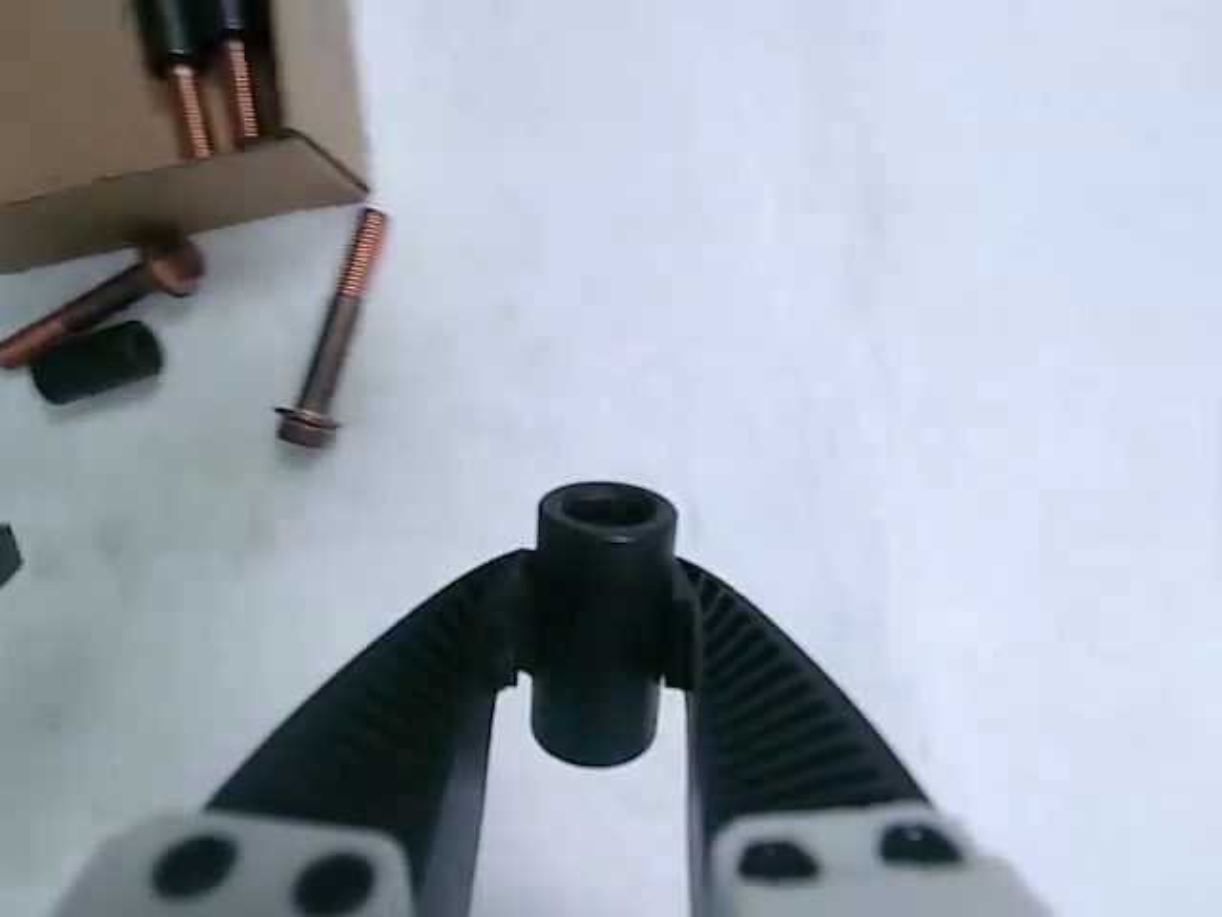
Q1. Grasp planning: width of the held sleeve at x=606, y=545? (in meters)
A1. 0.026 m.

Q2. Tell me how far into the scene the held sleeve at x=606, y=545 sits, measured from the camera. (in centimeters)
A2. 12.4 cm.

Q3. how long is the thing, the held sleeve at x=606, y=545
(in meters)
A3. 0.045 m.

